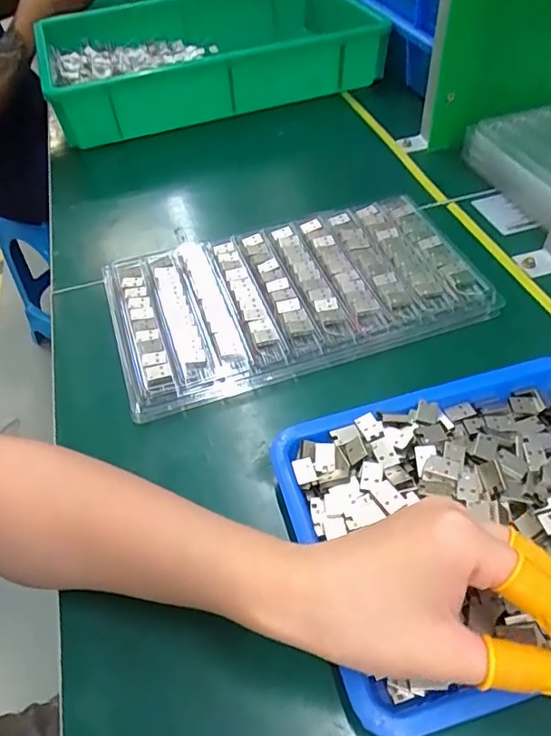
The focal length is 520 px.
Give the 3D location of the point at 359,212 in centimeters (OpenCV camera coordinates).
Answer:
(7.7, -14.3, 48.8)

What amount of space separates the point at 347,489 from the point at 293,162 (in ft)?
1.550

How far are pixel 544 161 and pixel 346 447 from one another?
43.4 cm

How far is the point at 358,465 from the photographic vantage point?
307 millimetres

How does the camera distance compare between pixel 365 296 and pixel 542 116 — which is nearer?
pixel 365 296

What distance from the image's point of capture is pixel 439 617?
0.651ft

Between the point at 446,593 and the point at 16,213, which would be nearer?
the point at 446,593

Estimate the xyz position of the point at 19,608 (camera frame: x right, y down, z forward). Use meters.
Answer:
(-0.524, 0.491, 1.049)

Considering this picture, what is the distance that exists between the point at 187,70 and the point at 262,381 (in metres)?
0.409

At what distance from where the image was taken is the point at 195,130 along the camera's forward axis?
68.9 centimetres

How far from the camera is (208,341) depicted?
15.64 inches

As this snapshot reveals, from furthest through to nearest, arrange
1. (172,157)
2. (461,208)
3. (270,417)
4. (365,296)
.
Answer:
(172,157) > (461,208) > (365,296) > (270,417)

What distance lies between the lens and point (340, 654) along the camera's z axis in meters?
0.206

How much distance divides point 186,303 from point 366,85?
1.551 ft

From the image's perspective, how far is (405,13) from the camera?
75.5 cm

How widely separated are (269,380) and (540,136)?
411 mm

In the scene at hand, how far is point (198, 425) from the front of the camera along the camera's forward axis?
14.59 inches

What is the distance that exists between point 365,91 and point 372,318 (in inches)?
17.97

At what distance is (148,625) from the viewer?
28.7 centimetres

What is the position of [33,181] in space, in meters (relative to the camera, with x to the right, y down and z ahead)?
(-0.458, -0.352, 0.994)

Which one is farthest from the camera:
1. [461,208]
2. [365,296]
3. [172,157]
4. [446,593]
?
[172,157]

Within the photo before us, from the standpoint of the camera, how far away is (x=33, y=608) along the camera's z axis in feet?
3.455
